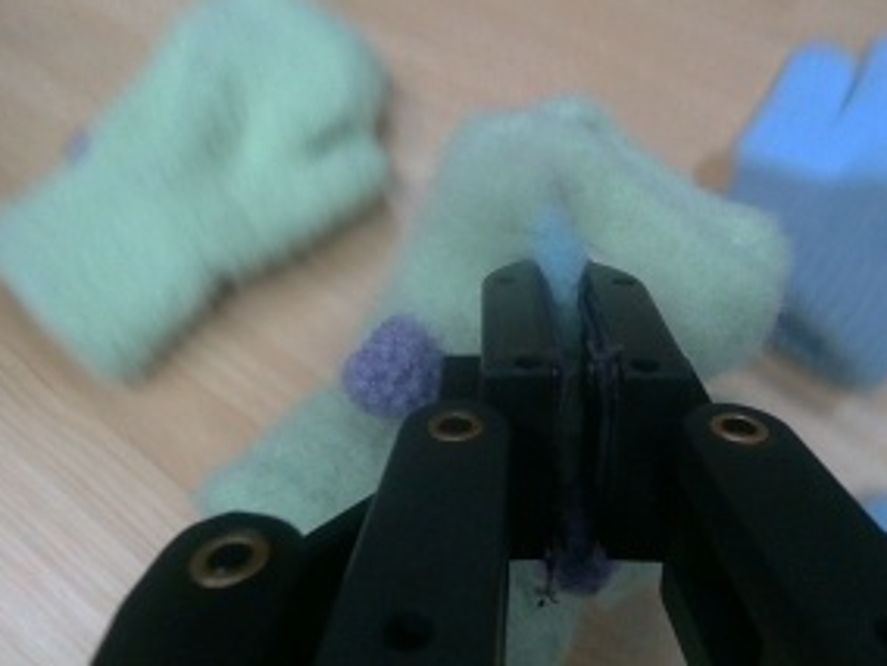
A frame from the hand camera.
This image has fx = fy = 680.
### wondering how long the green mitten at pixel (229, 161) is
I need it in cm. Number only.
10.8

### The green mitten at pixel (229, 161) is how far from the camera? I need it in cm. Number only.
17.4

